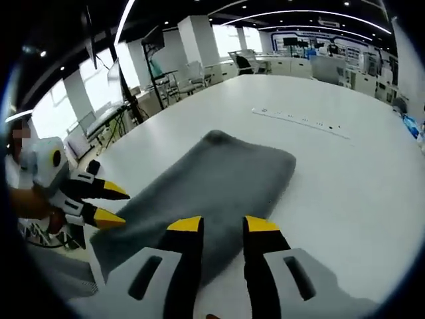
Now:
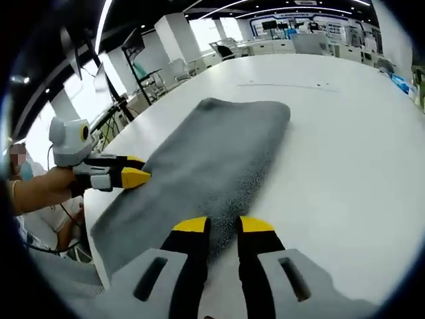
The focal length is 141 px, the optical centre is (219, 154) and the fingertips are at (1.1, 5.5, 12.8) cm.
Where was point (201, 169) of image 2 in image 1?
[201, 211]
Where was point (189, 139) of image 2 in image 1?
[193, 175]
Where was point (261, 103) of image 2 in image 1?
[269, 149]
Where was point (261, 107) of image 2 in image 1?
[268, 154]
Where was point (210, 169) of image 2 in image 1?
[210, 213]
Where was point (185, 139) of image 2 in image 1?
[190, 173]
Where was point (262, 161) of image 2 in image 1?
[263, 211]
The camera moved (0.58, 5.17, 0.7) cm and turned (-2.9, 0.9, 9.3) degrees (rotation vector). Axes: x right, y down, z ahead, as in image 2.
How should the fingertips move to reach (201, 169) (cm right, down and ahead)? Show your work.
Same point in image 1: (201, 211)
Lens distortion: too large to triangulate
Depth ≈ 16.2 cm
Right of the camera = (x - centre x) · depth / focal length = (201 - 219) · 16.2 / 141 = -2.1 cm
Down from the camera = (y - centre y) · depth / focal length = (169 - 154) · 16.2 / 141 = 1.7 cm
Offset = (right, down, depth) - fingertips = (-2.1, 1.7, 16.2) - (1.1, 5.5, 12.8) = (-3.2, -3.8, 3.4) cm
If I closed now, would that point be between the fingertips? no
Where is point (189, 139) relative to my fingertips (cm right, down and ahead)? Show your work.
Same point in image 1: (193, 175)
Lens distortion: small
Corrected for the turn = (193, 175) rotated by (2.9, -0.9, -9.3) degrees = (194, 172)
Shift in y = 172 - 139 = 33 px
Pixels from centre = 172 - 154 = 18 px
Depth = (focal length · move down - pixels from centre · move ahead) / shift = (141 · 5.17 - 18 · 0.7) / 33 = (728.97 - 12.6) / 33 = 716.37 / 33 = 21.7 cm
Right of the camera ≈ -4.8 cm
Down from the camera ≈ -2.3 cm
Offset = (right, down, depth) - fingertips = (-4.8, -2.3, 21.7) - (1.1, 5.5, 12.8) = (-5.9, -7.8, 8.9) cm
If I closed now, would that point be between the fingertips? no
